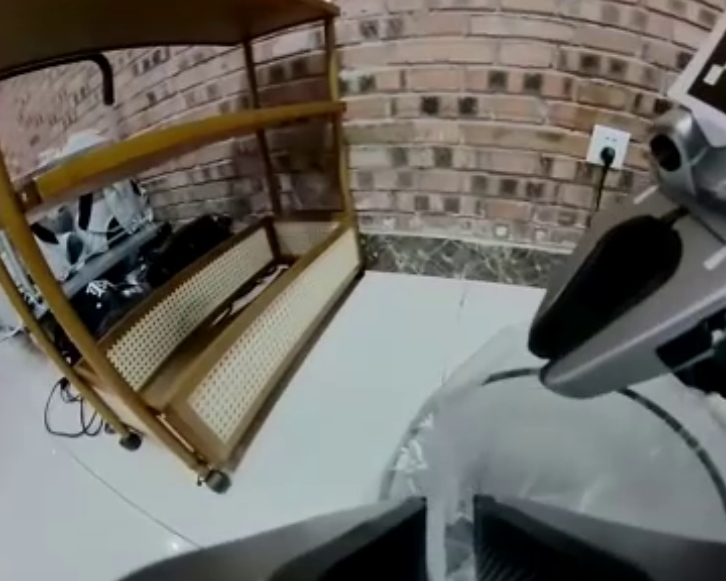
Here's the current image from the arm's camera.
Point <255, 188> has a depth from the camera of 963mm.
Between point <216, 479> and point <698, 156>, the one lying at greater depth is point <216, 479>.
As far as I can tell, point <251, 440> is 492mm from the camera.
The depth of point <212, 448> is 400mm.
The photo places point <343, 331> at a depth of 704mm.
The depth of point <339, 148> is 753mm.
